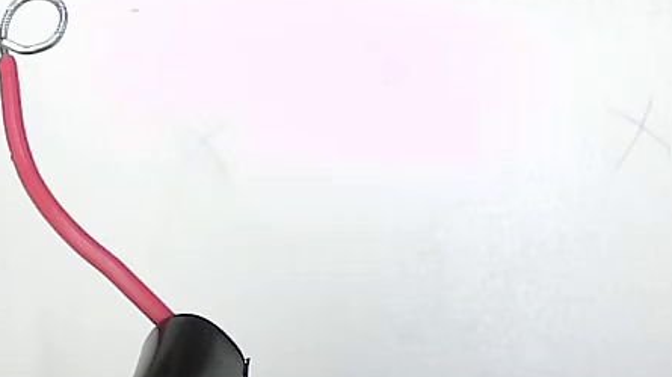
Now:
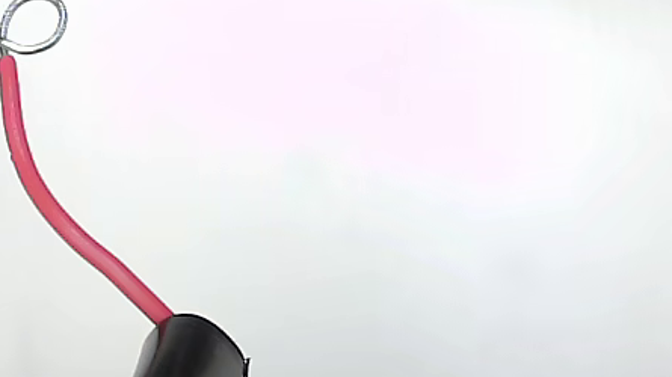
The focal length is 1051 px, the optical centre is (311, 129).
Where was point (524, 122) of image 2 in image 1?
[416, 100]
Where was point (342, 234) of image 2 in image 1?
[231, 231]
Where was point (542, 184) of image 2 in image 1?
[438, 162]
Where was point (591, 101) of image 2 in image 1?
[486, 71]
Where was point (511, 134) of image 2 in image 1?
[402, 114]
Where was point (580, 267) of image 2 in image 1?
[484, 245]
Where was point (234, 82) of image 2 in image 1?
[118, 87]
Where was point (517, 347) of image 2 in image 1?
[420, 334]
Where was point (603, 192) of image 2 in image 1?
[504, 165]
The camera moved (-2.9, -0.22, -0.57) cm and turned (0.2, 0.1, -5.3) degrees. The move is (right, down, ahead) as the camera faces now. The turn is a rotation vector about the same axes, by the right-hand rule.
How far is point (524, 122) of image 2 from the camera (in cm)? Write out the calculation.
Match in image 1: (416, 100)
Lens distortion: small
Corrected for the turn = (416, 100) rotated by (-0.2, -0.1, 5.3) degrees = (416, 113)
Shift in x = 416 − 524 = -108 px
Pixels from centre = 416 − 311 = 105 px
Depth = (focal length × move right − pixels from centre × move ahead) ÷ shift = (1051 × (-2.9) − 105 × (-0.57)) ÷ (-108) = (-3047.9 − (-59.85)) ÷ (-108) = -2988.05 ÷ (-108) = 27.7 cm
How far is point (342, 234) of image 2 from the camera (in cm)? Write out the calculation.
Match in image 1: (231, 231)
Lens distortion: small
Corrected for the turn = (231, 231) rotated by (-0.2, -0.1, 5.3) degrees = (220, 227)
Shift in x = 220 − 342 = -122 px
Pixels from centre = 220 − 311 = -91 px
Depth = (focal length × move right − pixels from centre × move ahead) ÷ shift = (1051 × (-2.9) − (-91) × (-0.57)) ÷ (-122) = (-3047.9 − 51.87) ÷ (-122) = -3099.77 ÷ (-122) = 25.4 cm
